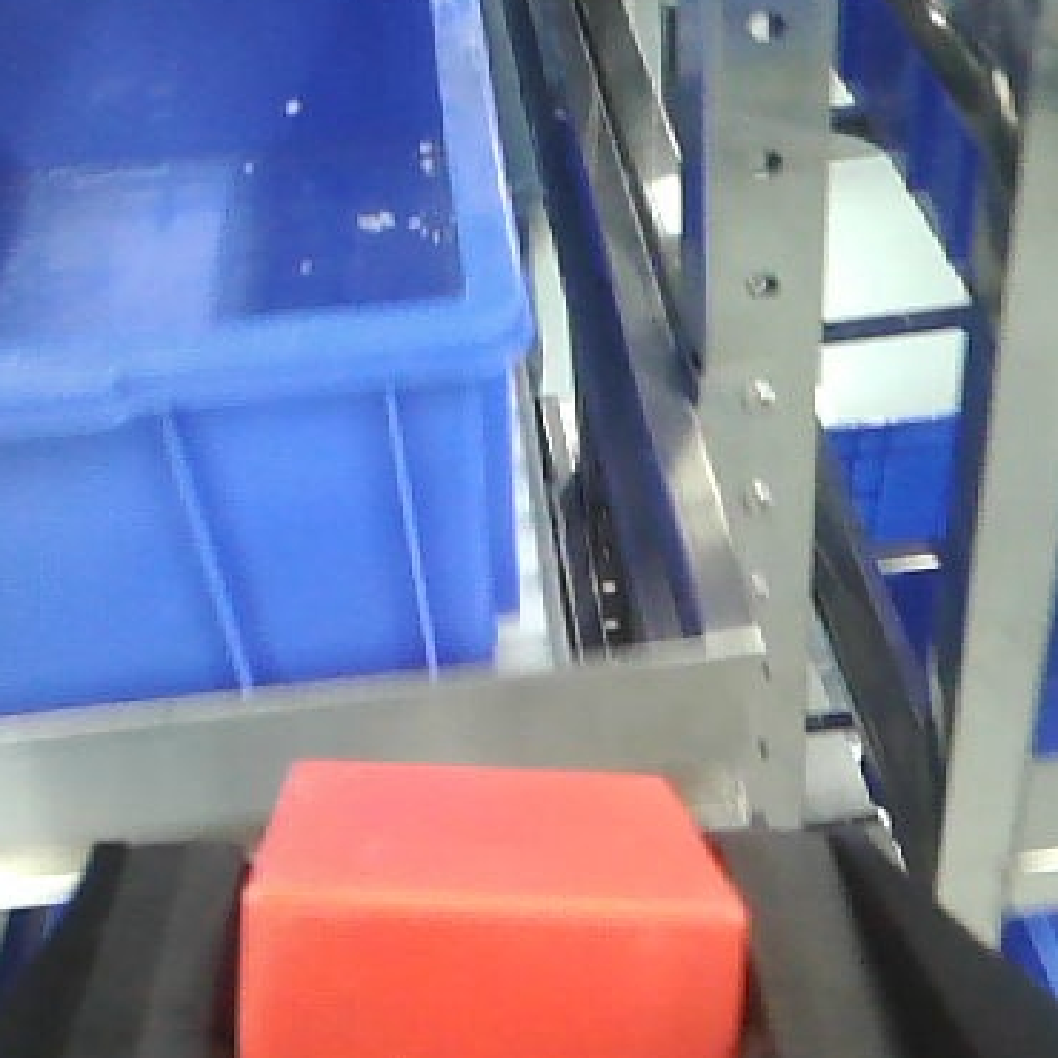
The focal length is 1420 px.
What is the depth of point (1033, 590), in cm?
60.2
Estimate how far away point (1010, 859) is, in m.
0.696
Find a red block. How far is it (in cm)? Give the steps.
Location: (487, 1042)
Edges: (233, 1022), (747, 1022)
Span in pixels = 747 - 233 = 514 px
Real span ~ 3.5 cm
Depth = focal length * real span / span in pixels = 1420 * 3.5 / 514 = 9.7 cm
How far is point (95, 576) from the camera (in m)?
0.490
